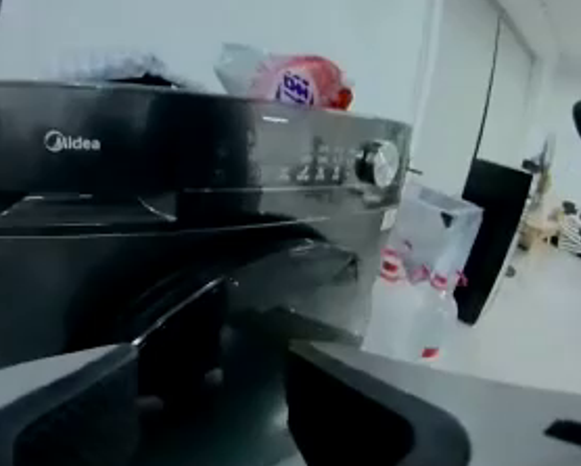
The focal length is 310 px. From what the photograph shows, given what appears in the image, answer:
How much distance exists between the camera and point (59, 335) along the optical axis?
276 mm

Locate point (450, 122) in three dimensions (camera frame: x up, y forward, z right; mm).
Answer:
(868, 2484, 1351)

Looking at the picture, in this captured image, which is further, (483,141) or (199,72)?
(483,141)

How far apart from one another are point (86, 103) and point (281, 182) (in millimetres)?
217

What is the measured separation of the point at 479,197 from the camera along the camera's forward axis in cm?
190.6

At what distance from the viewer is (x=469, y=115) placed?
8.937ft

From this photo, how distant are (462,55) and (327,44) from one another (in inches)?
70.58

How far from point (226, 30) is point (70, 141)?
39.36 inches

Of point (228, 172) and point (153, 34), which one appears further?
point (153, 34)

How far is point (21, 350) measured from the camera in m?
0.257

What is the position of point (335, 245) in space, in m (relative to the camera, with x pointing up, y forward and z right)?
(-0.018, 0.453, 0.063)

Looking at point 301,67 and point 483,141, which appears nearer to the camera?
point 301,67

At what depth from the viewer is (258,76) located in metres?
0.535

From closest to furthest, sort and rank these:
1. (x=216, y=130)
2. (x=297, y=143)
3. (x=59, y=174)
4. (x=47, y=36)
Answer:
(x=59, y=174) → (x=216, y=130) → (x=297, y=143) → (x=47, y=36)

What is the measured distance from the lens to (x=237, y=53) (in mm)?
536

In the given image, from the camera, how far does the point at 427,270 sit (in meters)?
1.318

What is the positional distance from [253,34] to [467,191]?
1.622m

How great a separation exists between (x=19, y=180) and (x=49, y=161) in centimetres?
3.1

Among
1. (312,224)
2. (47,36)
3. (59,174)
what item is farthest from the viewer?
(47,36)

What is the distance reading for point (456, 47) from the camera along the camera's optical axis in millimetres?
2233

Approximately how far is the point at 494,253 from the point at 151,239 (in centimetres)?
211.9

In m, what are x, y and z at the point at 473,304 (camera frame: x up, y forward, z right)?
(-0.469, 2.005, 1.187)

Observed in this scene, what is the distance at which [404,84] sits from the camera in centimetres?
176.1
